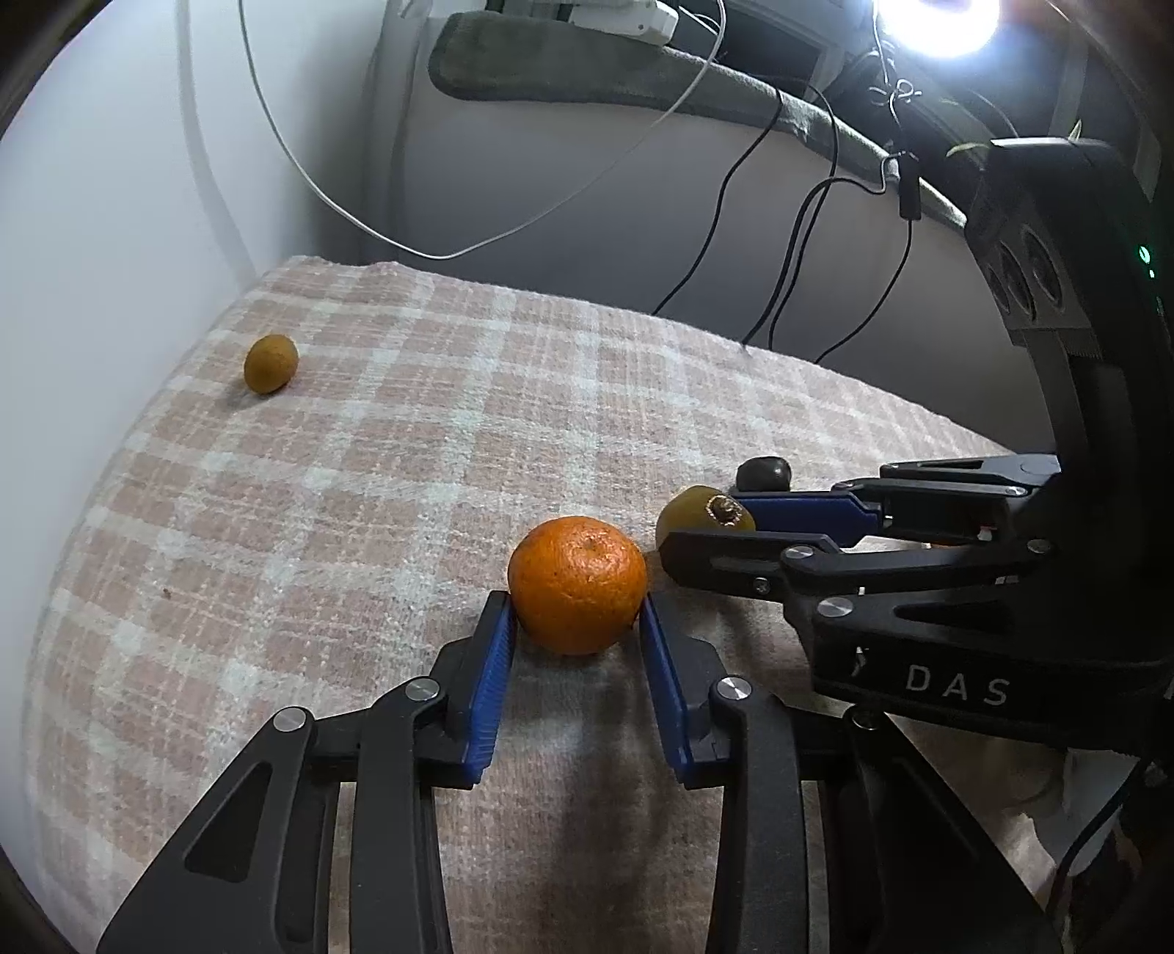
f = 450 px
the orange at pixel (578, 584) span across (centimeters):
3.7
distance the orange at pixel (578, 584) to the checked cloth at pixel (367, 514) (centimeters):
7.9
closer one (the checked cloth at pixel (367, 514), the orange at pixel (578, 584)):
orange
